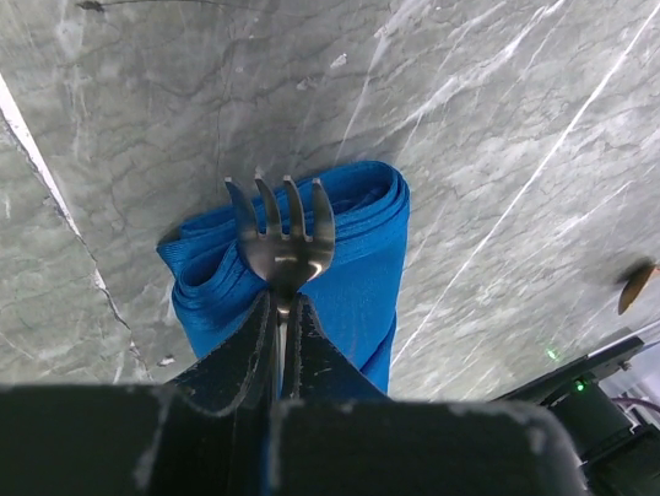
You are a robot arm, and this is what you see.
Give me the depth of the surface at 81,107.

0.106 meters.

Compared with the surface at 145,325, is the surface at 171,75 closer to the camera? Reply YES or NO.

YES.

Please verify whether the lens is less than 0.09 meters from the surface at 534,34. Reply YES or NO.

NO.

The surface at 616,122: more than 0.09 meters from the lens or not? Reply YES or NO.

YES.

Is the surface at 480,114 more than 0.4 meters from where the picture was taken? Reply YES or NO.

NO.

